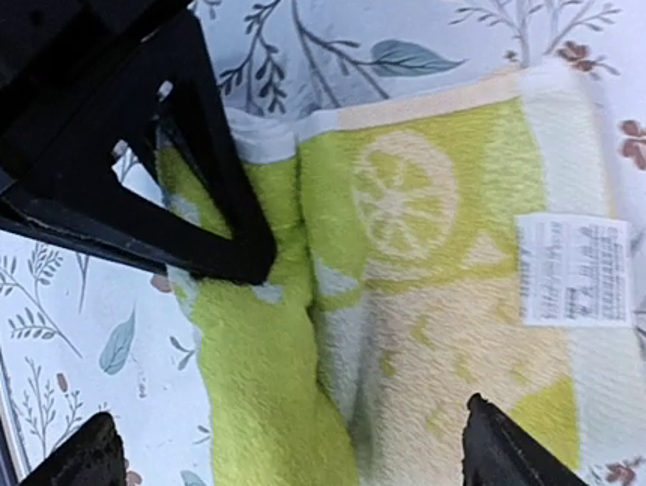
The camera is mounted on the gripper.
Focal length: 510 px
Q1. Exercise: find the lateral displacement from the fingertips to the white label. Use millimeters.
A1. right 79 millimetres

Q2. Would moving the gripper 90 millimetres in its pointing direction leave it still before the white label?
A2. no

